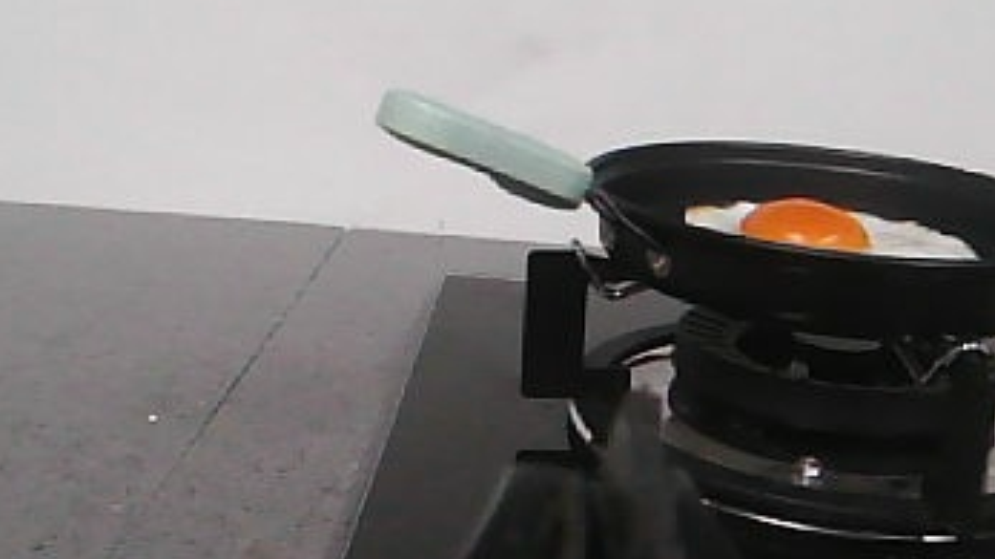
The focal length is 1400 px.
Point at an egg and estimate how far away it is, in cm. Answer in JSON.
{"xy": [795, 222], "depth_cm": 45.4}
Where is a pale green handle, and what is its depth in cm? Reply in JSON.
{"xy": [540, 173], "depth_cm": 37.7}
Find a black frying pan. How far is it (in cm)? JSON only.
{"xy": [649, 173], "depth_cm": 50.0}
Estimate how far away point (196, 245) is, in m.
0.690
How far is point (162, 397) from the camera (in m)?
0.485
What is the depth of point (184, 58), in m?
0.724
